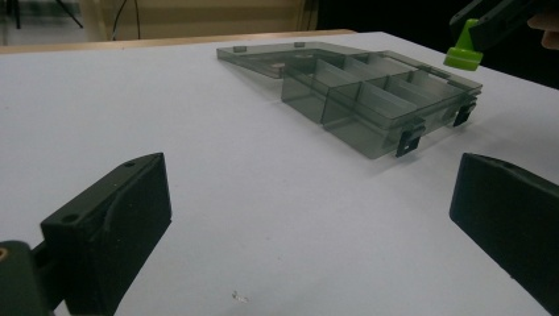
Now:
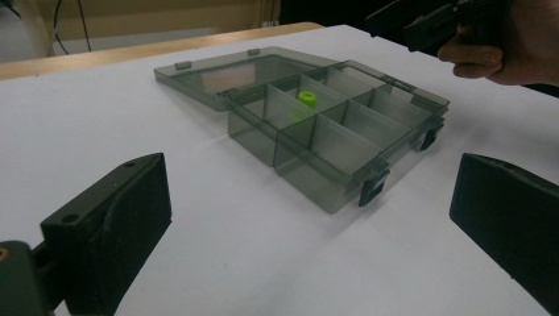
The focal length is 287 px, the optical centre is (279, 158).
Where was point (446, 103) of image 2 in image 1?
[478, 86]
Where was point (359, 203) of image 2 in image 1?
[396, 154]
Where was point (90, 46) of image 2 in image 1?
hidden
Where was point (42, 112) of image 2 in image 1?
[130, 72]
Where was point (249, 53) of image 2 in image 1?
[296, 45]
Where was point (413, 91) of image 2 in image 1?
[447, 78]
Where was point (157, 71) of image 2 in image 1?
[220, 50]
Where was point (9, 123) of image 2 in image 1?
[107, 77]
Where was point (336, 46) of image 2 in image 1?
[374, 47]
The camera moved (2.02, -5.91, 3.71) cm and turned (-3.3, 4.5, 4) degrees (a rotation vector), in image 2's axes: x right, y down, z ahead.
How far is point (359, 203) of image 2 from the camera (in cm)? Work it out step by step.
Match in image 1: (396, 154)
Lens distortion: small
With the camera's turn undone = (396, 154) rotated by (3.3, -4.5, -4) degrees = (370, 131)
Parallax in y = 131 − 203 = -72 px
Pixels from centre = 131 − 158 = -27 px
Depth = (focal length × move down − pixels from centre × move ahead) ÷ parallax = (287 × (-5.91) − (-27) × 3.71) ÷ (-72) = (-1696.17 − (-100.17)) ÷ (-72) = -1596 ÷ (-72) = 22.2 cm
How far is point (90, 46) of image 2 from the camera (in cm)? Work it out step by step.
Match in image 1: hidden, so can't triangulate
Estimated depth ≈ 130.8 cm
